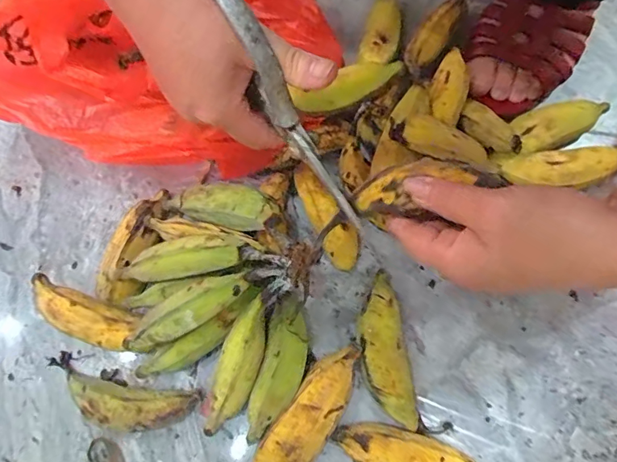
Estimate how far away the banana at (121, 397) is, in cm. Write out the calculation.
Edge pixels: (48, 363), (195, 406)
Actual size ≈ 11.9 cm
Size in pixels = sqrt((195 - 48)^2 + (406 - 363)^2) = 153 px
Focal length ≈ 440 px
Distance = focal length * actual size / size in pixels = 440 * 11.9 / 153 = 34.2 cm
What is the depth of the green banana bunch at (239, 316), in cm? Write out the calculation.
Edge pixels: (215, 182), (215, 433)
Actual size ≈ 19.2 cm
Size in pixels = 433 - 182 = 251 px
Distance = focal length * actual size / size in pixels = 440 * 19.2 / 251 = 33.7 cm
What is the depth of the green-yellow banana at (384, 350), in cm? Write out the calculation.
Edge pixels: (381, 269), (412, 430)
Actual size ≈ 12.9 cm
Size in pixels = sqrt((412 - 381)^2 + (430 - 269)^2) = 164 px
Distance = focal length * actual size / size in pixels = 440 * 12.9 / 164 = 34.6 cm
